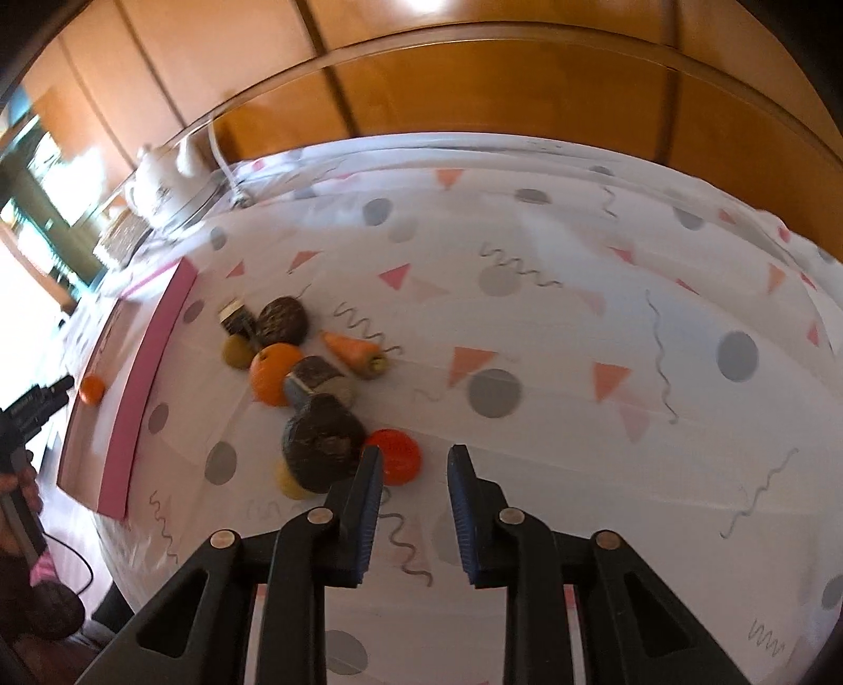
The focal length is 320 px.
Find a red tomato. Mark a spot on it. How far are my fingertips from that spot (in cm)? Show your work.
Where the fingertips would meet: at (416, 457), depth: about 12.9 cm
Red tomato: at (402, 455), depth: about 15.3 cm
Ahead = object depth - fingertip depth = 15.3 - 12.9 = 2.4 cm
Right of the fingertips: about -0.7 cm
Down from the fingertips: about 0.6 cm
Straight-line distance = sqrt(ahead^2 + right^2 + down^2) = sqrt(2.4^2 + (-0.7)^2 + 0.6^2) = 2.6 cm
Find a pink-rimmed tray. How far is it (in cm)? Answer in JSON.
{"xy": [159, 305], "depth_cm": 25.8}
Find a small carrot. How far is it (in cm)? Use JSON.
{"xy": [364, 358], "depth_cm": 18.7}
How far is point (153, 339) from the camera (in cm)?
24.9
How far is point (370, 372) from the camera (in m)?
0.190
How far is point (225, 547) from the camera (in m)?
0.062
